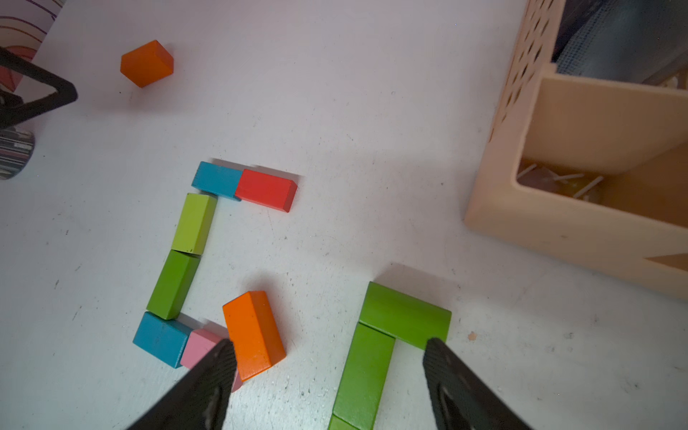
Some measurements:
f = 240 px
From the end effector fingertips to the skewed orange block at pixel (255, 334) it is 128 millimetres.
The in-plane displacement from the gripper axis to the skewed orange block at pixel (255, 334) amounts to 65 millimetres to the left and 83 millimetres down.
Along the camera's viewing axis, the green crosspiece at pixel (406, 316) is 174 millimetres out.
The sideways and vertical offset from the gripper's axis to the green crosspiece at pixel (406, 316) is 52 millimetres to the right and 52 millimetres down.
